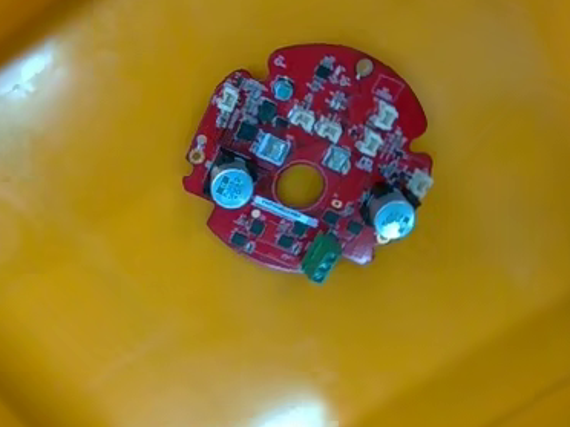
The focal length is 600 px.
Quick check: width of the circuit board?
~8.6 centimeters
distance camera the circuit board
~23.3 centimeters
